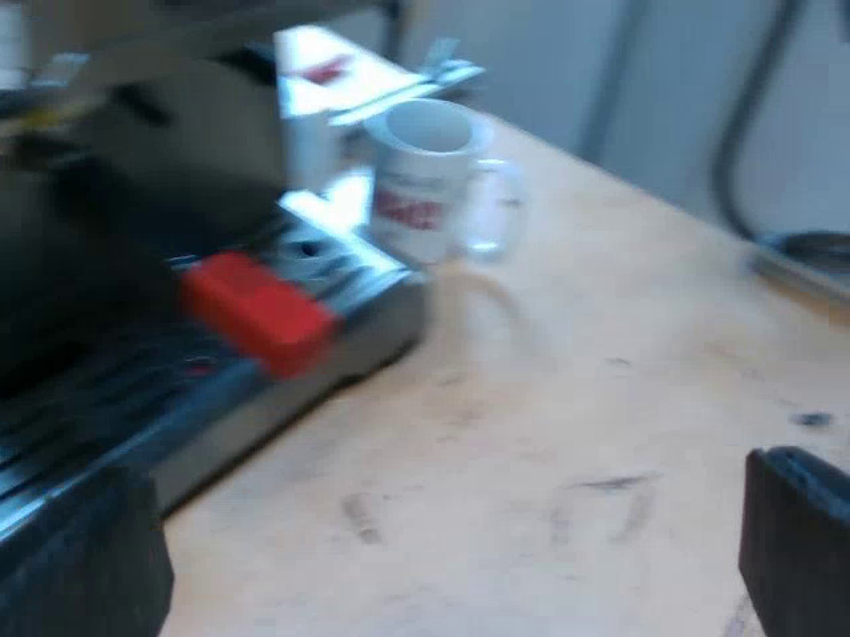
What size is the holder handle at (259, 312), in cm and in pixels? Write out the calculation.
Actual size ≈ 5.1 cm
Endpoints: (192, 265), (320, 355)
Size in pixels = √((320 − 192)² + (355 − 265)²) = 156 px
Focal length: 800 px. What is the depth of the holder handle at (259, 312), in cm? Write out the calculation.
Depth = focal length × actual size / size in pixels = 800 × 5.1 / 156 = 26.2 cm
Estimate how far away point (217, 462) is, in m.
0.411
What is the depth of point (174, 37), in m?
0.285
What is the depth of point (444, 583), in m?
0.402
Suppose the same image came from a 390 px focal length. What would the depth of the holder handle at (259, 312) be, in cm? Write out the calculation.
Depth = focal length × actual size / size in pixels = 390 × 5.1 / 156 = 12.7 cm
